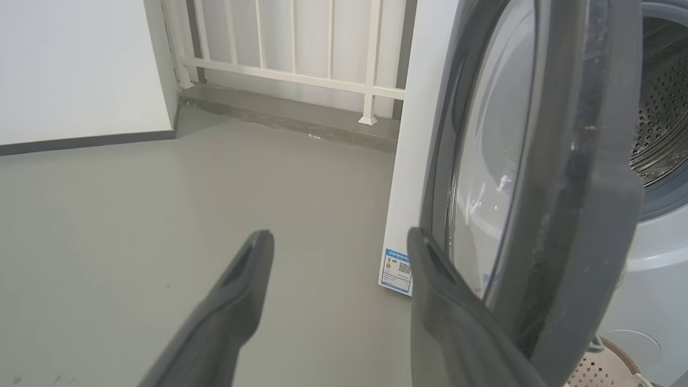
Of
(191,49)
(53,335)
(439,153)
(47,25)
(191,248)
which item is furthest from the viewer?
(191,49)

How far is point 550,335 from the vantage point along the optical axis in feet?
0.417

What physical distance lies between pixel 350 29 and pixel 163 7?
2.804 ft

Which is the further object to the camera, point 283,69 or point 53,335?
point 283,69

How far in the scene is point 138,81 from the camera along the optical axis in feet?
4.163

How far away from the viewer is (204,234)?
91.2 centimetres

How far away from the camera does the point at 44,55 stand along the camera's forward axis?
1139mm

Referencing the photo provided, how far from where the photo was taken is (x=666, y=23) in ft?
1.203

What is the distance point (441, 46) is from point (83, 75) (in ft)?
4.429

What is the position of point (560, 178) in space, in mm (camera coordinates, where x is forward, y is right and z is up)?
(120, 77, 6)

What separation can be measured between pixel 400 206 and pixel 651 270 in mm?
384

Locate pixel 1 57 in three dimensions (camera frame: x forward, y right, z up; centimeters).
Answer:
(110.2, -121.3, 48.2)

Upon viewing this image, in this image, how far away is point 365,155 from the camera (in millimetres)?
1352

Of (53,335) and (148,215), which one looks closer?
(53,335)

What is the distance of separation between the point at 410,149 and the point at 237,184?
742 mm

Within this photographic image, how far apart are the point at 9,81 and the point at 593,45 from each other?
1699mm

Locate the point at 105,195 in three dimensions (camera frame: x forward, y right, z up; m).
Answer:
(1.056, -0.763, -0.006)

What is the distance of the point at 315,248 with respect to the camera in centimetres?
87.7

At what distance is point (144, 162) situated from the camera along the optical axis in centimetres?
125.1

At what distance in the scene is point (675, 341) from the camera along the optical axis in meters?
0.516

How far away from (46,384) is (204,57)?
4.490ft

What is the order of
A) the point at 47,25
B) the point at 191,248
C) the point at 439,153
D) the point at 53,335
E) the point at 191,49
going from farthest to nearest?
the point at 191,49
the point at 47,25
the point at 191,248
the point at 53,335
the point at 439,153

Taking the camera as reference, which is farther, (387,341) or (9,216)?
(9,216)
